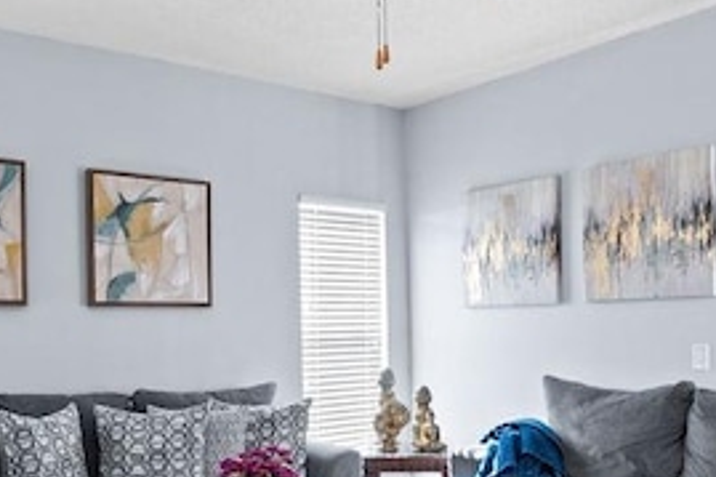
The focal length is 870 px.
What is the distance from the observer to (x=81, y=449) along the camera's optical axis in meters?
3.43

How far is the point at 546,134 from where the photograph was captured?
15.5ft

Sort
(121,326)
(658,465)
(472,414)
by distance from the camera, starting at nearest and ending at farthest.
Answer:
(658,465), (121,326), (472,414)

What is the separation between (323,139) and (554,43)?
145 cm

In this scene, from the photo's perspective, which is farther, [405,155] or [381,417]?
[405,155]

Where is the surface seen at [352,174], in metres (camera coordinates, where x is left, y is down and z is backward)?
(0.04, -0.38, -5.37)

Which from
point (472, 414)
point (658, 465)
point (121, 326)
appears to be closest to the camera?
point (658, 465)

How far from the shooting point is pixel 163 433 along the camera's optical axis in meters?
3.60

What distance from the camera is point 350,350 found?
17.3ft

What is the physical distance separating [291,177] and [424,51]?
3.45 feet

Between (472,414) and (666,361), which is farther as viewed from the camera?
(472,414)

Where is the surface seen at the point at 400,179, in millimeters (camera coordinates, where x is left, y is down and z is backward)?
(-265, -363, -5621)

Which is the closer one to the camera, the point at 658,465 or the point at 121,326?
the point at 658,465

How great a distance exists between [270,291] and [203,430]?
127cm

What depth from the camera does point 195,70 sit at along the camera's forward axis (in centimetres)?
469

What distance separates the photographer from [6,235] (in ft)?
12.8

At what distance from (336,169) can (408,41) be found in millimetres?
1108

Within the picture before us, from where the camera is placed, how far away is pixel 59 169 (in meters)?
4.15

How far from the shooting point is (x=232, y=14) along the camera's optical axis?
3.98 metres

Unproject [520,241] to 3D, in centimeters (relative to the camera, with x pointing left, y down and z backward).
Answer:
(-88, 2, -478)

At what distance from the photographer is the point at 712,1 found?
3.99 metres

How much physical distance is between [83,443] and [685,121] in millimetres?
3063

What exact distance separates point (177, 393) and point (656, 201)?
246 centimetres
